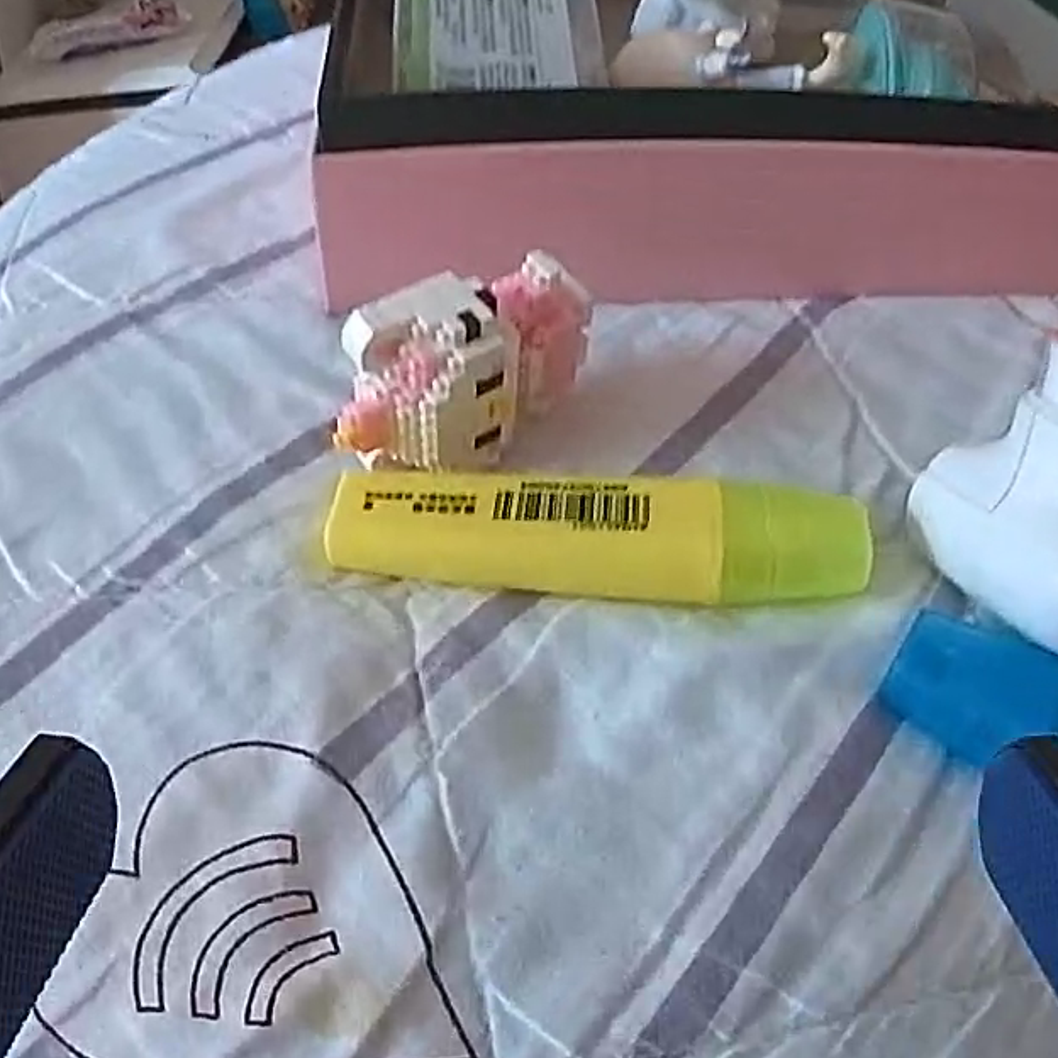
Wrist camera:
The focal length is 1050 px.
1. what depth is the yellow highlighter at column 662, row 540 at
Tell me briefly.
Around 7.3 inches.
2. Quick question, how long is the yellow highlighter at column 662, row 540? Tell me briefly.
Maybe 4.0 inches.
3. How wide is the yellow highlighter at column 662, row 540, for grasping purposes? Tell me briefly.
Around 0.9 inches, I'd say.
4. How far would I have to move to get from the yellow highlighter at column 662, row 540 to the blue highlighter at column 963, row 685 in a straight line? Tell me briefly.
That's roughly 2.3 inches.
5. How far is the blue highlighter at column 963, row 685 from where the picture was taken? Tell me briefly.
Looks like 6.3 inches.
